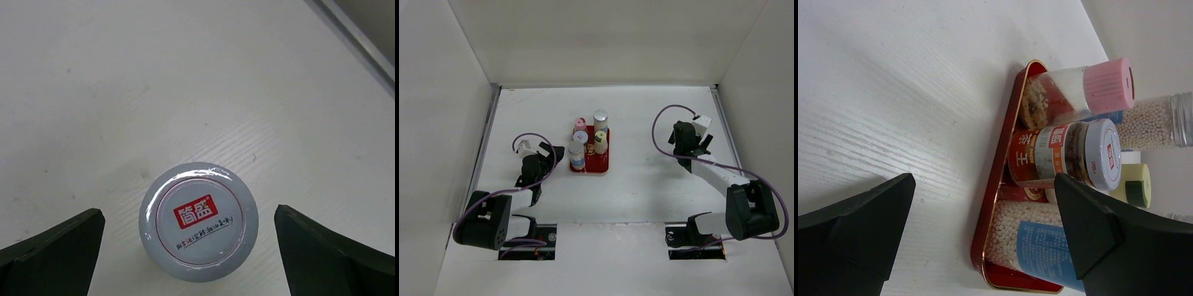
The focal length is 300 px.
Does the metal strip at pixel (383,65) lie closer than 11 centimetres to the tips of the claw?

no

